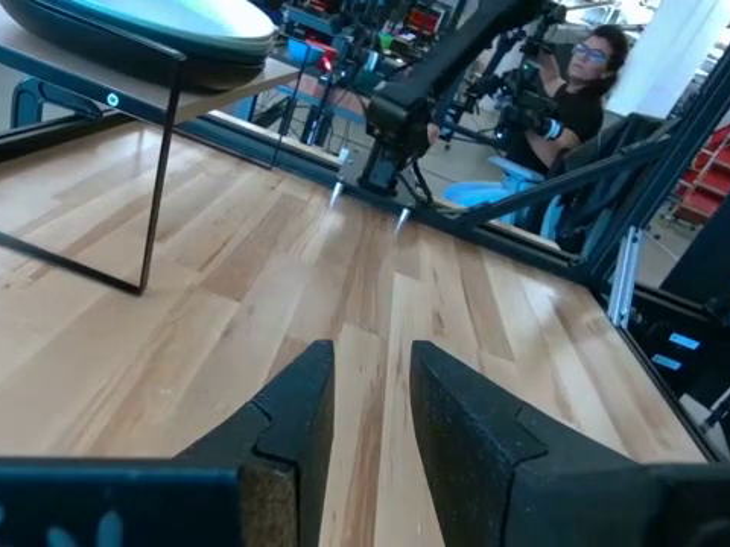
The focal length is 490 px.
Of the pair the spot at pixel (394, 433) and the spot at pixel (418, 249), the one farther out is the spot at pixel (418, 249).
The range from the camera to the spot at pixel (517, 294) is 66.2 centimeters.
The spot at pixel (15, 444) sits 23.5 centimeters from the camera.
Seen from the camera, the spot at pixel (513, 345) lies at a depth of 53.1 centimeters.
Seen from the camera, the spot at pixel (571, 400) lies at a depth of 47.8 centimeters.
